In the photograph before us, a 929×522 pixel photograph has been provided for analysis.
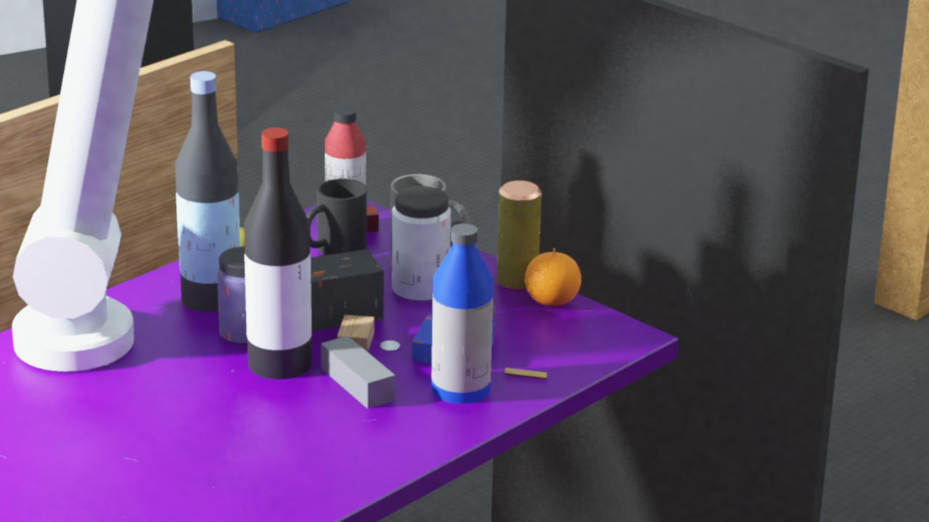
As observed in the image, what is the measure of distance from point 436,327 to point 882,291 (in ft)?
6.444

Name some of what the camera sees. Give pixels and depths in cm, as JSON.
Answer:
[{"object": "coin", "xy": [390, 346], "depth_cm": 270.0}, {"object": "can", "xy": [517, 232], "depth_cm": 279.7}]

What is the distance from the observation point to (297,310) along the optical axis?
2.595 m

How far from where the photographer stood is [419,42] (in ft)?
18.236

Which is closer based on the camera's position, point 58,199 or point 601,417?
point 58,199

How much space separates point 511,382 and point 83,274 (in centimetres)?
51.6

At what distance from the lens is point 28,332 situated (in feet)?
8.683

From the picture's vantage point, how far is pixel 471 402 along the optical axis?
2.588 meters

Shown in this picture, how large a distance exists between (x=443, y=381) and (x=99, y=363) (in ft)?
1.356

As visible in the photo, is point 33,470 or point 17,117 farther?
point 17,117

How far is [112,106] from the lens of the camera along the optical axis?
251.2 centimetres

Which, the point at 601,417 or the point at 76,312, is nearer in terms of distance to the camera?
the point at 76,312

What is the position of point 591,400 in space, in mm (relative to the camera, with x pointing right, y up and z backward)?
(151, -166, -2643)

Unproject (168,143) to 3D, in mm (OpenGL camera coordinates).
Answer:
(-420, 167, -3157)

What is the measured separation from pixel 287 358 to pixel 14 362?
331 mm

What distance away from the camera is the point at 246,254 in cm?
257.9

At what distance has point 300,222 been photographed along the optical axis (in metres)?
2.557

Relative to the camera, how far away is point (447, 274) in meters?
2.526
